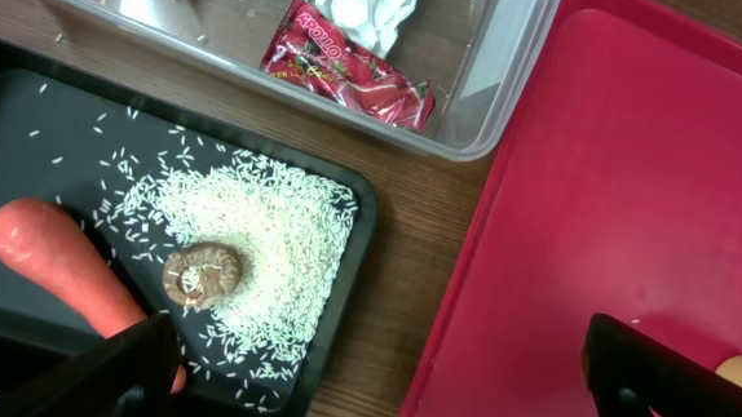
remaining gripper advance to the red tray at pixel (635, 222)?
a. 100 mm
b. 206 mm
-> b.
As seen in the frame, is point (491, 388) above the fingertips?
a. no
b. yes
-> a.
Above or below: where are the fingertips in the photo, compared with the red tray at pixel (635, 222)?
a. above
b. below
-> b.
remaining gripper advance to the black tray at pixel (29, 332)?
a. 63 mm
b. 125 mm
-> b.
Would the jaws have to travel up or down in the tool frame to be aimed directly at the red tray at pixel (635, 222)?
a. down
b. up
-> a.
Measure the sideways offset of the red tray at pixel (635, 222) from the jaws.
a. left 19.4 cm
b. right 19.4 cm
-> b.
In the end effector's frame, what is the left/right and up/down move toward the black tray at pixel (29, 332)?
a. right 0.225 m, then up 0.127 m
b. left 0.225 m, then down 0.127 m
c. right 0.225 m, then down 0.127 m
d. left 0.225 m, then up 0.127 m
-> b.
